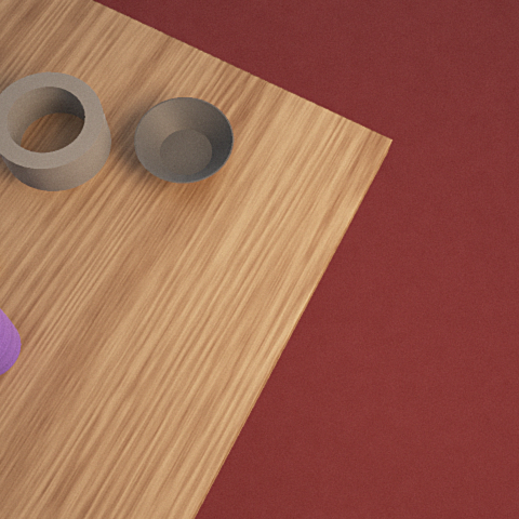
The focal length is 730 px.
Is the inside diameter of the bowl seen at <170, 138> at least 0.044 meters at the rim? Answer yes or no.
Yes

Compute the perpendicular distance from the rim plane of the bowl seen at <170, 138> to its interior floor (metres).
About 0.026 meters

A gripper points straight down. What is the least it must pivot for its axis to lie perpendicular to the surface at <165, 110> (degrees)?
About 51 deg

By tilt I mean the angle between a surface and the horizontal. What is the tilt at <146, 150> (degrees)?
About 50 deg

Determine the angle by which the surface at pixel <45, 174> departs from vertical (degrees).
About 0 deg

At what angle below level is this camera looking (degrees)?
About 69 deg

